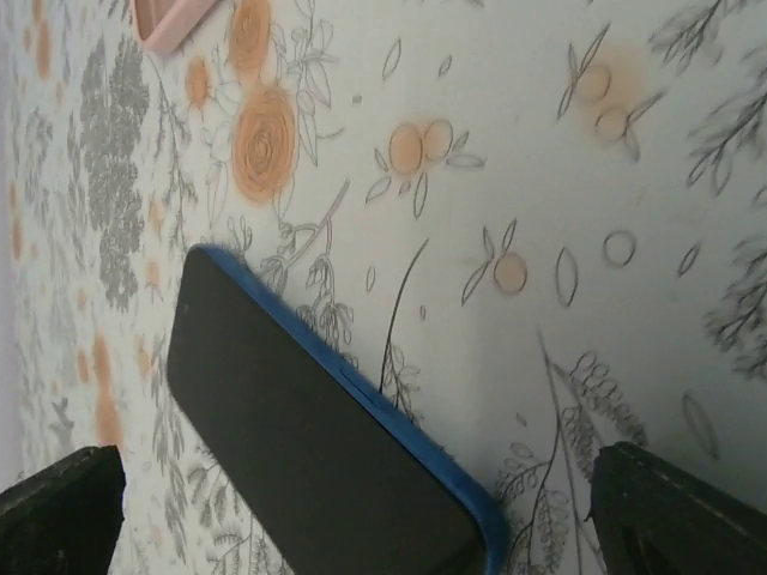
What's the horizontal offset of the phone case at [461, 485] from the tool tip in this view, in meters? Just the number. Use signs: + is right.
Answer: +0.025
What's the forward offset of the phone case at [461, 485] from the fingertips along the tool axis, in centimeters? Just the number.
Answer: 1.7
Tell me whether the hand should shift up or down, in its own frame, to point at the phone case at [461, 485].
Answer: down
